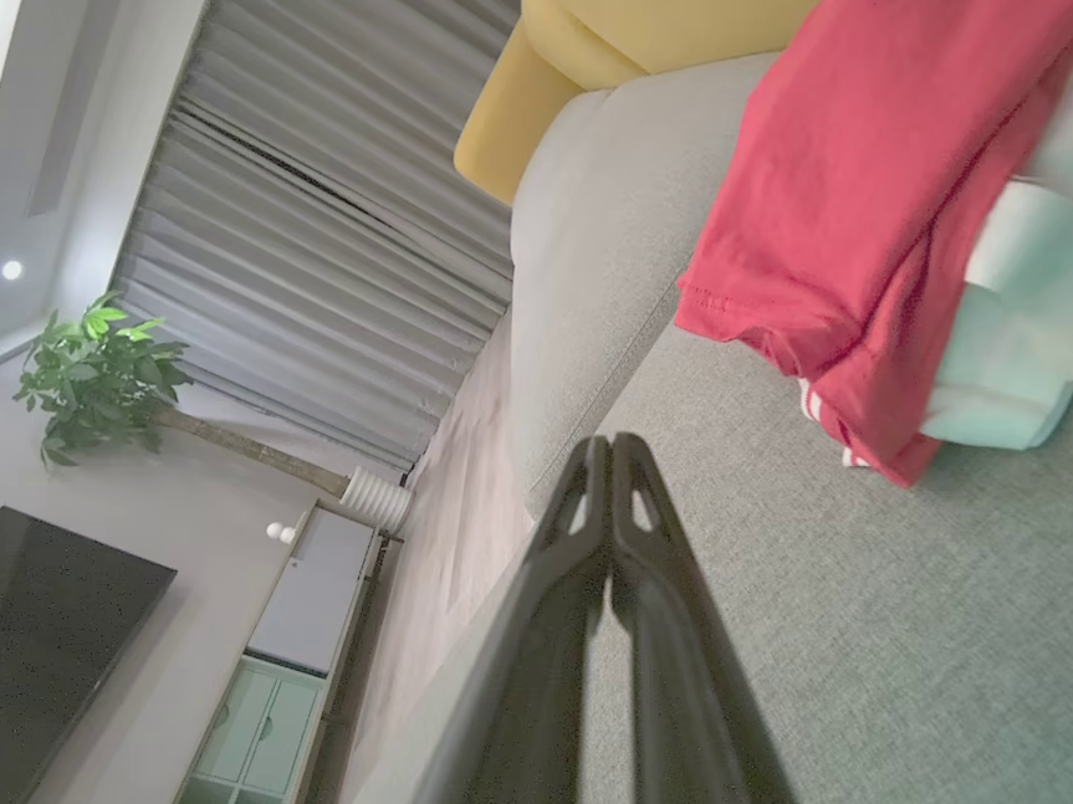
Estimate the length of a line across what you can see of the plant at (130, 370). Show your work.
Actual size ≈ 73.0 cm
Edges: (41, 411), (184, 347)
Apparent size = √((184 - 41)² + (411 - 347)²) = 157 px
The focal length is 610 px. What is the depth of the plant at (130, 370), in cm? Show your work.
Distance = focal length × actual size / apparent size = 610 × 73.0 / 157 = 283.6 cm
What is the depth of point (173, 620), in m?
2.50
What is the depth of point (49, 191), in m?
3.03
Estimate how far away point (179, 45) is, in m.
3.01
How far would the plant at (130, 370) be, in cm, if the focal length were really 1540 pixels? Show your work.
Distance = focal length × actual size / apparent size = 1540 × 73.0 / 157 = 716.1 cm
